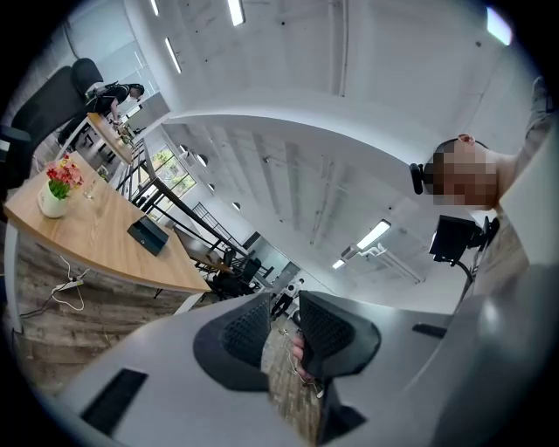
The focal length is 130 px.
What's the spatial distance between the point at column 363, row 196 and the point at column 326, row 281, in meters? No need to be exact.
Around 4.78 meters
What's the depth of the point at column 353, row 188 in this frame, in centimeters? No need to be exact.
Around 254 centimeters
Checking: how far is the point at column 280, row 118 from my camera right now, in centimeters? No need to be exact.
Around 102 centimeters
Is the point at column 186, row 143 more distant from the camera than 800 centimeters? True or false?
False
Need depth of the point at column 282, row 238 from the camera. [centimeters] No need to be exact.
Around 697 centimeters
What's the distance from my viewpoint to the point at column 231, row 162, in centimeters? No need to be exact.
Around 560 centimeters
